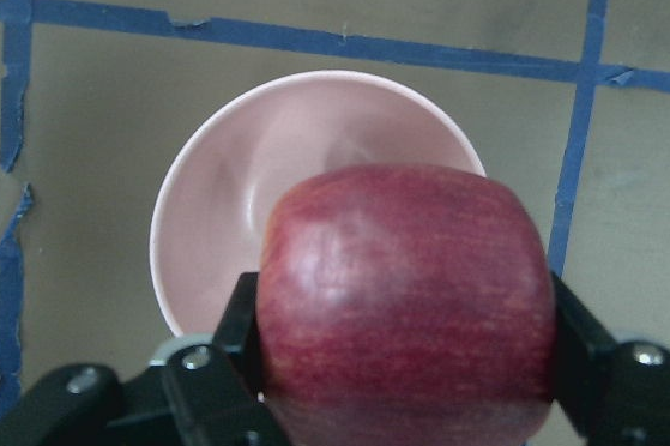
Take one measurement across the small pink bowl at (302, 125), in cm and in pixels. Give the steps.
Physical size ≈ 10.4 cm
Edge pixels: (150, 257), (425, 98)
Size in the image = √((425 − 150)² + (257 − 98)²) = 318 px
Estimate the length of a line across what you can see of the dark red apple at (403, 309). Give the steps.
Physical size ≈ 6.6 cm
Edge pixels: (257, 309), (554, 309)
Size in the image = 554 − 257 = 297 px
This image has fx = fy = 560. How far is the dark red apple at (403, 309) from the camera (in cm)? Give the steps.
Distance = focal length × physical size / size in the image = 560 × 6.6 / 297 = 12.4 cm
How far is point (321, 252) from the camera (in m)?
0.121
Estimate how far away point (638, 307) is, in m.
0.291
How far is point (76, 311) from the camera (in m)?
0.234
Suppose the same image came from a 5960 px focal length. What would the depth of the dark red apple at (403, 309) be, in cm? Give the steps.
Distance = focal length × physical size / size in the image = 5960 × 6.6 / 297 = 132.4 cm
